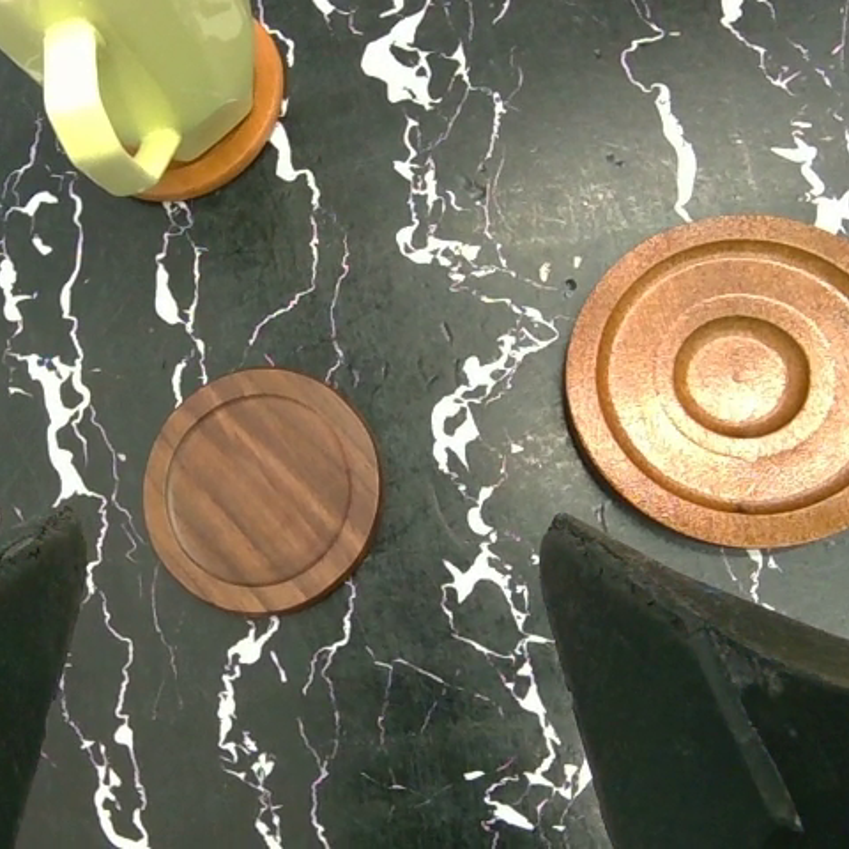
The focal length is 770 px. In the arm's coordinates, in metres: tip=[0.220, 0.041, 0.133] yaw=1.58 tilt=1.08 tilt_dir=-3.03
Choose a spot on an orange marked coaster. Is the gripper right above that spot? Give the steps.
Orange marked coaster: pixel (756, 372)
Going straight down, the gripper lands at: (386, 549)
Error right in the picture ≈ 0.123 m
Error up in the picture ≈ 0.055 m
Picture right, in the arm's axes = (cos(yaw), sin(yaw)) = (cos(1.58), sin(1.58)) = (-0.009, 1.000)
Picture up, in the arm's axes = (-sin(yaw), cos(yaw)) = (-1.000, -0.009)
Move = error right × picture right + error up × picture up = 0.123 × (-0.009, 1.000) + 0.055 × (-1.000, -0.009) = (-0.056, 0.123) m
New position = tip + move = (0.220, 0.041) + (-0.056, 0.123) = (0.164, 0.164) m
Distance to move = √((-0.056)² + 0.123²) = 0.135 m
Lined up (within 0.02 m)? 0.135 ≥ 0.02, so no
